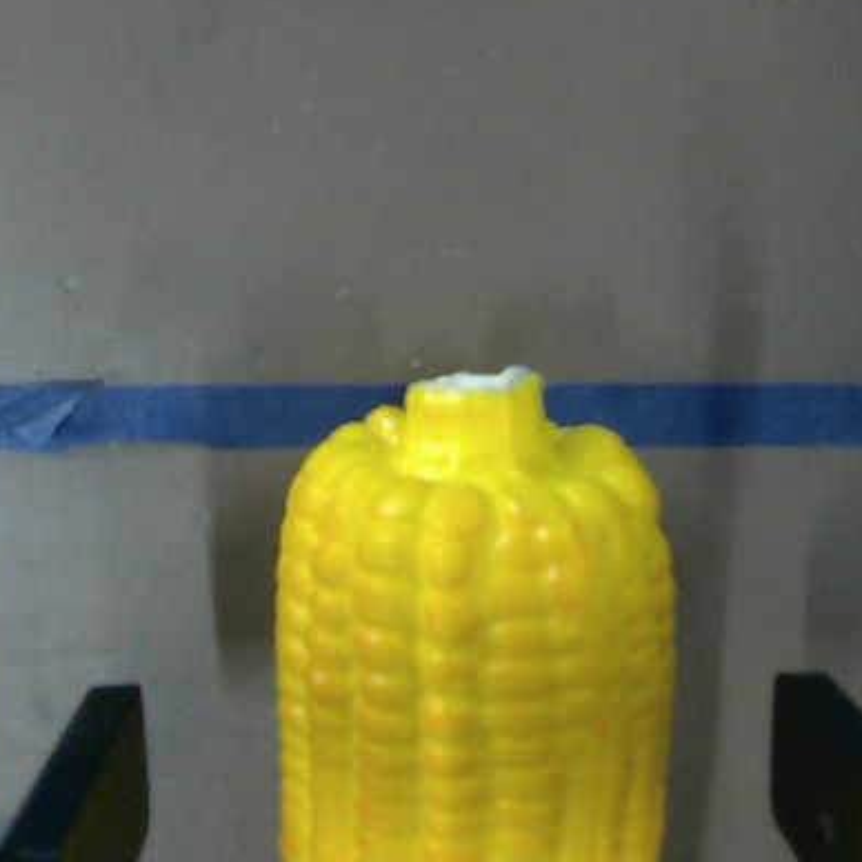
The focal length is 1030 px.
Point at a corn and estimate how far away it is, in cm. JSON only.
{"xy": [476, 640], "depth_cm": 11.6}
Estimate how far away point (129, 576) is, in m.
0.160
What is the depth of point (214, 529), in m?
0.159
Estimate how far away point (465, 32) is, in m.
0.146
